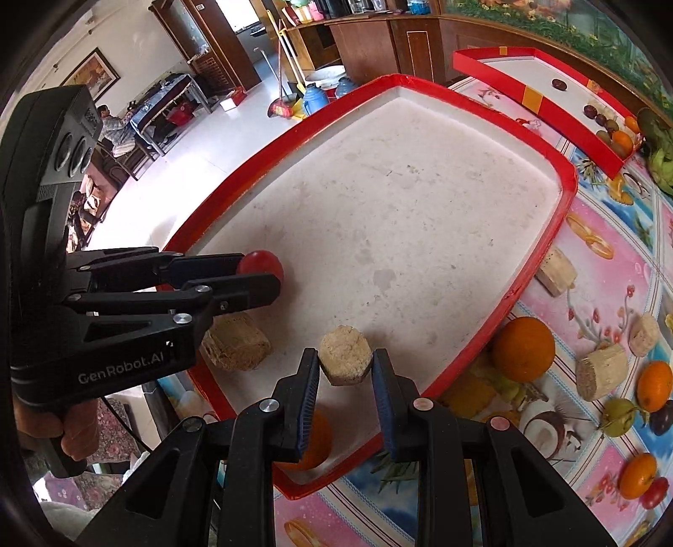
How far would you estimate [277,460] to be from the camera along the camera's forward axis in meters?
0.064

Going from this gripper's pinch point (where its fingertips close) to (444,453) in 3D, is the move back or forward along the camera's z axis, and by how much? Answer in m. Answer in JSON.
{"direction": "back", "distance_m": 0.076}

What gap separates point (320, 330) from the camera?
0.498 ft

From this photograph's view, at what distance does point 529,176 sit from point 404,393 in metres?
0.199

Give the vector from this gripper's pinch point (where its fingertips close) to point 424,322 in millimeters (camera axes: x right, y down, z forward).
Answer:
(45, -18, 12)

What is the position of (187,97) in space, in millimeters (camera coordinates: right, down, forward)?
(-2258, -2777, 2438)

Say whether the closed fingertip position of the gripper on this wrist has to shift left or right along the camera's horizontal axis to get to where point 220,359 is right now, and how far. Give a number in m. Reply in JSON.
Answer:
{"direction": "left", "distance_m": 0.068}

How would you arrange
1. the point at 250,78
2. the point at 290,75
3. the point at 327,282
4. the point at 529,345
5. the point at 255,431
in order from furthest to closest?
the point at 250,78
the point at 290,75
the point at 327,282
the point at 529,345
the point at 255,431

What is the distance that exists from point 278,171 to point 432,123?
147mm

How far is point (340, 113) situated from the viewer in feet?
0.653

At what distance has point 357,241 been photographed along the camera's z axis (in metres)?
0.167

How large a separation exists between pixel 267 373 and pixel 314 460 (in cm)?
6.3

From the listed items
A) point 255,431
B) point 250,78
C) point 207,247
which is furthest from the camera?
point 250,78

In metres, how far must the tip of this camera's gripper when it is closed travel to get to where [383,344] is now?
0.025

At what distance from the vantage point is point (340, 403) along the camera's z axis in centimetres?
13.5

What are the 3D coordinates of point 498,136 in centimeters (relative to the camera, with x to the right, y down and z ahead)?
(13.6, -13.5, 16.8)

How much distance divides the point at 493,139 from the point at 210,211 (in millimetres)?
252

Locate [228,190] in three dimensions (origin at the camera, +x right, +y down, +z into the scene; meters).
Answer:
(-0.093, -0.080, 0.183)

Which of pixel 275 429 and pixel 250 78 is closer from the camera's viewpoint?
pixel 275 429

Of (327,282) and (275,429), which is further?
(327,282)

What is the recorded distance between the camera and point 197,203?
1.590m

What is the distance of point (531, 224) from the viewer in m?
0.145

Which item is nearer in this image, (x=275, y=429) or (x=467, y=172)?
(x=275, y=429)

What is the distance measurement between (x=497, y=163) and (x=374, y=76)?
143.1 cm

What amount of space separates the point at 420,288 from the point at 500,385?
0.249 ft

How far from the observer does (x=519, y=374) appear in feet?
0.335

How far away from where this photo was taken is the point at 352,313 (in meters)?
0.151
